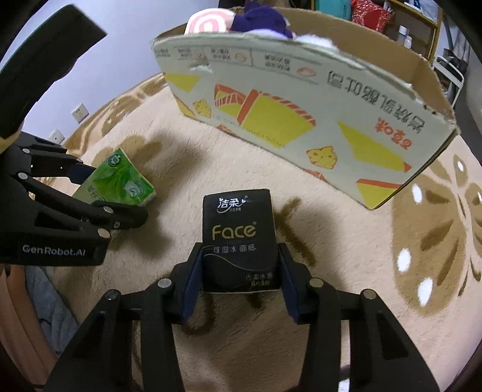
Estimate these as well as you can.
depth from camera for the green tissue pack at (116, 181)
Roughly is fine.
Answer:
about 5 inches
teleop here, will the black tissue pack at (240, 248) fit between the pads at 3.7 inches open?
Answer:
yep
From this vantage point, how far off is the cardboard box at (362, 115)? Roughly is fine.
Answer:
about 3 inches
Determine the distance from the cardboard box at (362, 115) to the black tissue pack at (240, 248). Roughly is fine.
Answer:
about 4 inches
